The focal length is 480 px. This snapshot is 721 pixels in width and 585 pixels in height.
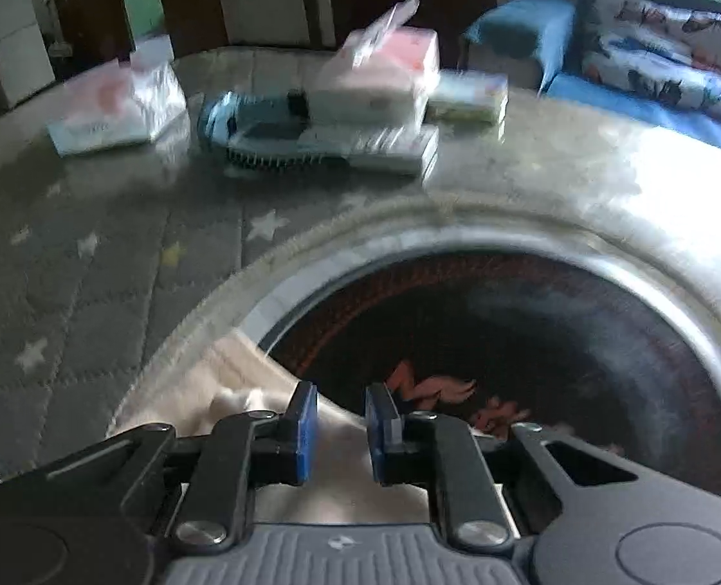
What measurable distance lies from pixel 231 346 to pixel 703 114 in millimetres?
1563

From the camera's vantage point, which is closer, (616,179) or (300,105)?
(616,179)

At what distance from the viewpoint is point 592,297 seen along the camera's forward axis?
0.775ft

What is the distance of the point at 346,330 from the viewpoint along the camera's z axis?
0.235 metres

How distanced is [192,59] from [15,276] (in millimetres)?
450

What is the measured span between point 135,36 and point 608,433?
391.3 centimetres

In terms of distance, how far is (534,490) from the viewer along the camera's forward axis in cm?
7.3

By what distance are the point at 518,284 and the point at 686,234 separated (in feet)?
0.456

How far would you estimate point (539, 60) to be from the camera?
1.060 meters

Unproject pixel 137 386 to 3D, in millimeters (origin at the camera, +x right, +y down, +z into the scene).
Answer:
(-108, 46, 213)

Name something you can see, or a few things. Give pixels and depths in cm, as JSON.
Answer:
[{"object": "dark round inset", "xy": [502, 348], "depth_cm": 22.1}]

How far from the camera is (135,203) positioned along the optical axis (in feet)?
1.080

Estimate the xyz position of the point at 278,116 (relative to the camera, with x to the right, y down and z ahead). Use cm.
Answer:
(-6.7, -14.5, 37.4)

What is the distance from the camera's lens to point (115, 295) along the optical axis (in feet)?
0.853

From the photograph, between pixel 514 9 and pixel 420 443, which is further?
pixel 514 9

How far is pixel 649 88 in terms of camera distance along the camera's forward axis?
3.887 feet

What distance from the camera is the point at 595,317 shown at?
22.8cm

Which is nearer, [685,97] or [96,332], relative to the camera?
[96,332]
